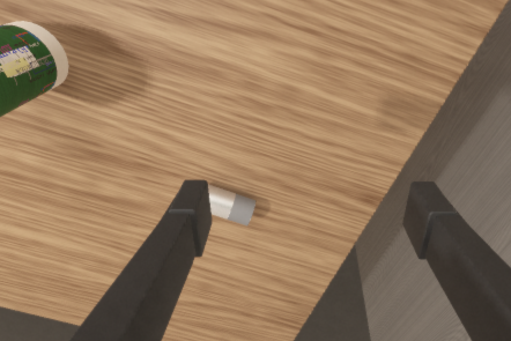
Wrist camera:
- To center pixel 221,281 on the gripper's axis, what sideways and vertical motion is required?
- Left by 0.086 m, down by 0.237 m
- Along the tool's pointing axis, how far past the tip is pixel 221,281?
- 0.164 m
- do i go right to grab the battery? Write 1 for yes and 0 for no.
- 0
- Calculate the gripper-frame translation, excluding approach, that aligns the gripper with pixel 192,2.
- Left by 0.079 m, up by 0.072 m
